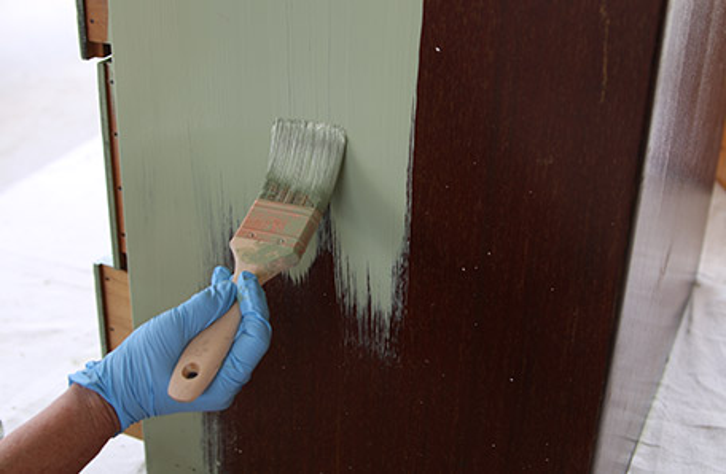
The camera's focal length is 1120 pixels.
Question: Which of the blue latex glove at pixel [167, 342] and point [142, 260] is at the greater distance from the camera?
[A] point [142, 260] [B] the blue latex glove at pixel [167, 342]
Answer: A

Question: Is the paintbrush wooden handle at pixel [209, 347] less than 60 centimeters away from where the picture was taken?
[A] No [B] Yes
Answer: A

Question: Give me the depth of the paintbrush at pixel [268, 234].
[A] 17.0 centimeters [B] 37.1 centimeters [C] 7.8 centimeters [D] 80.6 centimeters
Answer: D

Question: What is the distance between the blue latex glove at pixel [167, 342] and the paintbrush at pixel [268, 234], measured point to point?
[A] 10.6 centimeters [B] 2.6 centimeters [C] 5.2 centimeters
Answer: A

